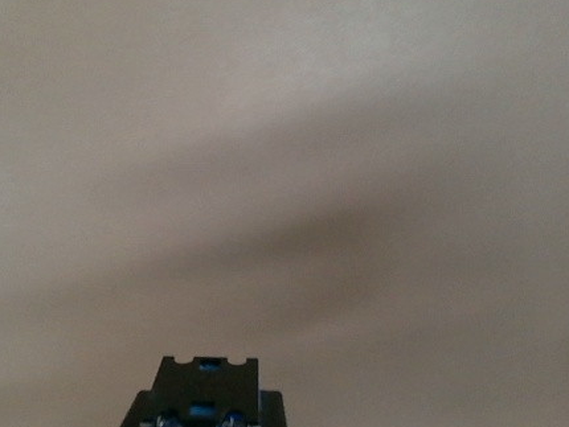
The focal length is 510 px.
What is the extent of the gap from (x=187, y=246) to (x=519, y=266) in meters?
0.28

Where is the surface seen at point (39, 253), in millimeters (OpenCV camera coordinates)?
(-229, 37, 460)

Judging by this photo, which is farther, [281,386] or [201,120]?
[281,386]

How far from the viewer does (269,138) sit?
42.1 cm

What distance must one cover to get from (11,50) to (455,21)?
0.36 metres

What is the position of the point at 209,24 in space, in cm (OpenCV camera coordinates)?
(-5.9, -14.8, 40.3)

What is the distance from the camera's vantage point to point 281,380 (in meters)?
0.47

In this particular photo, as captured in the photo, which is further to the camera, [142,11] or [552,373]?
[552,373]

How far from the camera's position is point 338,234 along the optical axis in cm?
43.6

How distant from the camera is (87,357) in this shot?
48.2 cm

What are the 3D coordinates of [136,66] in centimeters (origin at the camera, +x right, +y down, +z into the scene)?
(-12.1, -12.0, 41.4)

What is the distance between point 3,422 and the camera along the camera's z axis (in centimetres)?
50.8

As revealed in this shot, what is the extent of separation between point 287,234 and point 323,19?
0.566 feet

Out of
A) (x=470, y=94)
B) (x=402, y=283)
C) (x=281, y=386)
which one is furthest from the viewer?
(x=281, y=386)

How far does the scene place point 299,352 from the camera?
0.46 metres

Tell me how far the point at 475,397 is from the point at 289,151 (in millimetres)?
275

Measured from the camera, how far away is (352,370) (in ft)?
1.52

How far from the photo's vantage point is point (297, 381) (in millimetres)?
471

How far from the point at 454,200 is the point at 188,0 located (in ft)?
0.86

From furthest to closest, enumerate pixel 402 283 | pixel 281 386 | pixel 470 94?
1. pixel 281 386
2. pixel 402 283
3. pixel 470 94

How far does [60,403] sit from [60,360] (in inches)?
2.02

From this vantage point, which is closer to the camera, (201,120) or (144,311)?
(201,120)

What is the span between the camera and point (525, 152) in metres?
0.41
